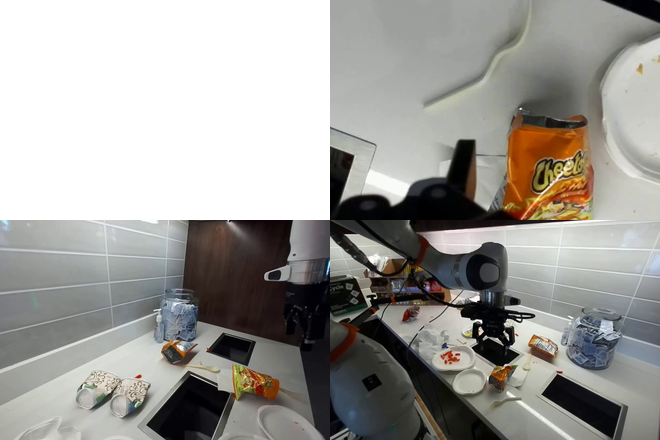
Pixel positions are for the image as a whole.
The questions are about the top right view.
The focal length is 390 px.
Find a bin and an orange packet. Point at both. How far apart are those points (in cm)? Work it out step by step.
Bin: at (363, 160), depth ≈ 37.9 cm
Orange packet: at (551, 171), depth ≈ 29.5 cm
Gap across the image ≈ 17.3 cm
Depth gap = 37.9 - 29.5 = 8.4 cm
Total distance = √(gap across the image² + depth gap²) = √(17.3² + 8.4²) = 19.2 cm
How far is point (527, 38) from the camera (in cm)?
35.6
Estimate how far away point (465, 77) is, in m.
0.363
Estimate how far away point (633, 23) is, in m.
0.351
